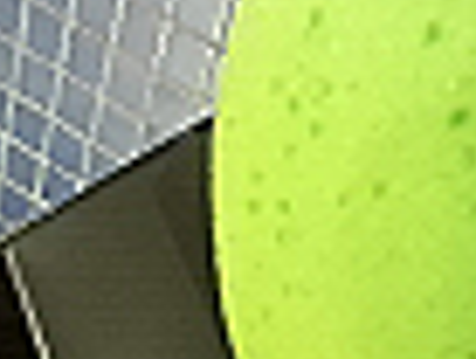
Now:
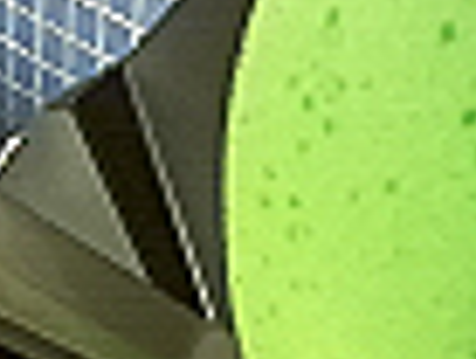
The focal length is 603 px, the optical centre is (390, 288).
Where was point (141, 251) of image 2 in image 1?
out of view
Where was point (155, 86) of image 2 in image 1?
[39, 277]
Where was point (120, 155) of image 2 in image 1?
[3, 343]
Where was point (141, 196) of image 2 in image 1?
out of view
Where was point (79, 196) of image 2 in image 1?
out of view
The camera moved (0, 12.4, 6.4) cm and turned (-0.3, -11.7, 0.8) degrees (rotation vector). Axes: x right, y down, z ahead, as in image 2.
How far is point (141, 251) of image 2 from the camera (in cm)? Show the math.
Match in image 1: out of view, so can't triangulate
Depth by eye ≈ 38.0 cm
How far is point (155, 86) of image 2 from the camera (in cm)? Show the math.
Match in image 1: (39, 277)
Lens distortion: small
Without the rotation = (39, 277) rotated by (0.3, 11.7, -0.8) degrees = (188, 279)
Shift in y = 279 − 86 = 193 px
Pixels from centre = 279 − 288 = -9 px
Depth = (focal length × move down − pixels from centre × move ahead) / shift = (603 × 12.4 − (-9) × 6.4) / 193 = (7477.2 − (-57.6)) / 193 = 7534.8 / 193 = 39.0 cm
